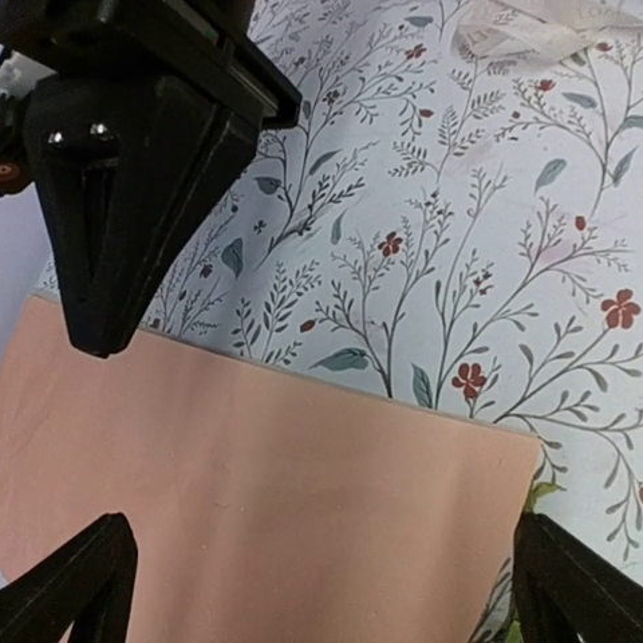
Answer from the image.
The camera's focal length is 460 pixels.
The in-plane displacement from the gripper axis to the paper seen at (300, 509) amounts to 0.4 inches to the left and 3.2 inches down.
